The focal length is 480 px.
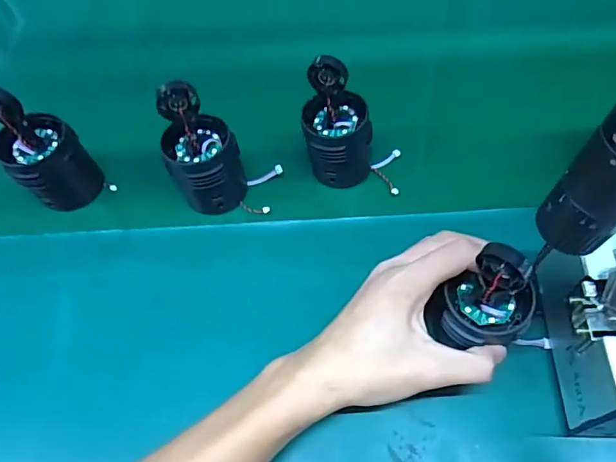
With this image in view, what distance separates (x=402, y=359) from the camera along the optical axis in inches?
11.03

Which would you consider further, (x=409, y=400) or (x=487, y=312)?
(x=409, y=400)

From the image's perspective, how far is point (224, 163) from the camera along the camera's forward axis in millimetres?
384

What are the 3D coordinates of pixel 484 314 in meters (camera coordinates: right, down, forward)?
(0.110, 0.052, 0.290)

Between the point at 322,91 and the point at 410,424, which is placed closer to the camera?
the point at 410,424

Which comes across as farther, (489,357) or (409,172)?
(409,172)

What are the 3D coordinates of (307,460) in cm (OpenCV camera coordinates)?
(0.0, 15.0, 31.2)

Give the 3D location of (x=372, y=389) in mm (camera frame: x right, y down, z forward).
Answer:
(39, 94, 282)

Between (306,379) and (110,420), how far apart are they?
0.480 ft

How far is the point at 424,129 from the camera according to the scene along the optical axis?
901mm

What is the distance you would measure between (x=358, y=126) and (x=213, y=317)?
0.19m

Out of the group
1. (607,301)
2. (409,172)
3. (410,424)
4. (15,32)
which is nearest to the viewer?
(607,301)

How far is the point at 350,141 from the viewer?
0.38 m

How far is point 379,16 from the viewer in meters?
0.83

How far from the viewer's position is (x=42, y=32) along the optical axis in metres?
1.18

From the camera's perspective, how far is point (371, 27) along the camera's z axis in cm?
84.5

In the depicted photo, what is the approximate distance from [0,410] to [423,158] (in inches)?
30.35

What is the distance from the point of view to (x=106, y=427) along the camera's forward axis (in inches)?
12.94

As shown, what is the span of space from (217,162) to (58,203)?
0.478 feet

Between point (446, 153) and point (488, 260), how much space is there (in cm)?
68.5

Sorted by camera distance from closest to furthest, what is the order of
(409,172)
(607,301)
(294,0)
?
(607,301), (294,0), (409,172)

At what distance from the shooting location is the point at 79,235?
0.41m

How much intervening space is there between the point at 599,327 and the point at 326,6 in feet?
2.45
